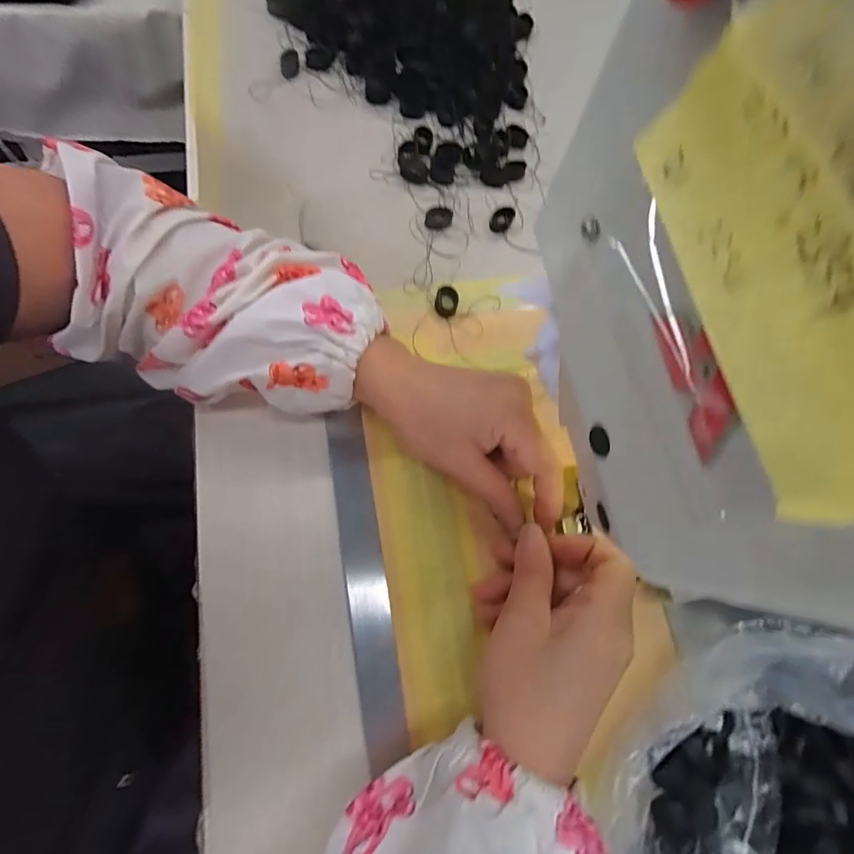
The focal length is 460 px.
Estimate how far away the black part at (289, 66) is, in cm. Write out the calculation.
Edge pixels: (288, 48), (292, 79)
Real span ≈ 2.5 cm
Span in the image = sqrt((292 - 288)^2 + (79 - 48)^2) = 31 px
Depth = focal length * real span / span in the image = 460 * 2.5 / 31 = 37.1 cm
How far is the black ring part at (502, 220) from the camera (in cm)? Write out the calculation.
Edge pixels: (502, 206), (502, 234)
Real span ≈ 2.1 cm
Span in the image = 234 - 206 = 28 px
Depth = focal length * real span / span in the image = 460 * 2.1 / 28 = 34.5 cm
